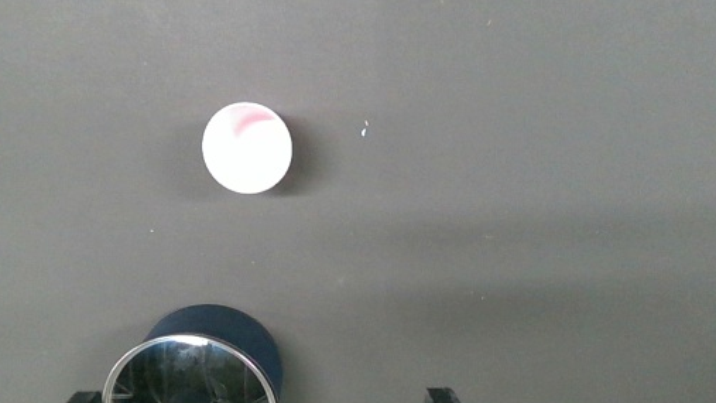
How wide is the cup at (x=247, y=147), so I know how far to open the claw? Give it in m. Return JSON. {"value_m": 0.077}
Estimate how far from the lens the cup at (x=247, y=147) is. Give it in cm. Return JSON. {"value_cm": 47.8}
